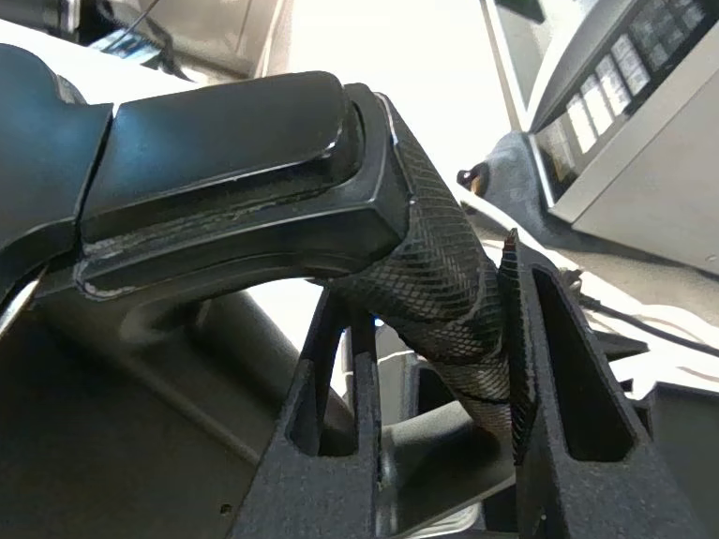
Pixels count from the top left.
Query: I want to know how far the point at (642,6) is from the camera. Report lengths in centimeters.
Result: Close to 44.9 cm.
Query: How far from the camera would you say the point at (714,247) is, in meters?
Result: Its depth is about 0.544 m.
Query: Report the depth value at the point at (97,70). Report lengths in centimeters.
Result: Around 46.9 cm.
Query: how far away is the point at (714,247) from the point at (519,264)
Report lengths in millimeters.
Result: It's about 529 mm.
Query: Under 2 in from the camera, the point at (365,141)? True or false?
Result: false
